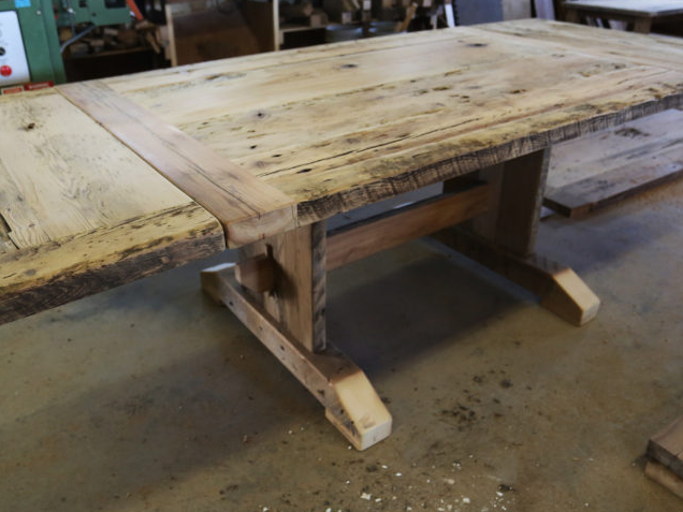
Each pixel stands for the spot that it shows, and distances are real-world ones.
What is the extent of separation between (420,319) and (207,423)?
30.0 inches

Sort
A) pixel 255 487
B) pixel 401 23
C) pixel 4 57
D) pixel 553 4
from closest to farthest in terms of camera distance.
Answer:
pixel 255 487, pixel 4 57, pixel 401 23, pixel 553 4

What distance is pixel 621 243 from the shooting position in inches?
95.2

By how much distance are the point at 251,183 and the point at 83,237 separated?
0.27 m

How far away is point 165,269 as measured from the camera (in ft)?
2.55

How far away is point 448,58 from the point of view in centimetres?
168

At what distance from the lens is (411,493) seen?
4.58 feet

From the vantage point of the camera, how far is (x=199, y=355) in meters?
1.78

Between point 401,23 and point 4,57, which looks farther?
point 401,23

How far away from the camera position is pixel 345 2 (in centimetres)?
394

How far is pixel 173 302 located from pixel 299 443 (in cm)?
76

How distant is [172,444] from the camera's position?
1.50 m

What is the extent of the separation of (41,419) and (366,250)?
0.99m

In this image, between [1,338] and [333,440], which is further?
[1,338]

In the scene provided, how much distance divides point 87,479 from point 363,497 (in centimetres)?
64

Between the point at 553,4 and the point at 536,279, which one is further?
the point at 553,4

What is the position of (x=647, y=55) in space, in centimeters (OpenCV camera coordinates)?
(87, -57, 174)

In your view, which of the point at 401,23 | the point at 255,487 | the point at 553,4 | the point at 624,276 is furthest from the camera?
the point at 553,4

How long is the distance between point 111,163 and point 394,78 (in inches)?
30.2

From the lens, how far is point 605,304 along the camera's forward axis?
2.05 metres

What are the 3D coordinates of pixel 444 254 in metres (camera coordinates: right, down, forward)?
(0.39, -0.01, 2.33)

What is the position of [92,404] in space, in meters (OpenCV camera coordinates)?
(-0.67, 0.40, 1.61)

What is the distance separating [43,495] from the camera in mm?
1360
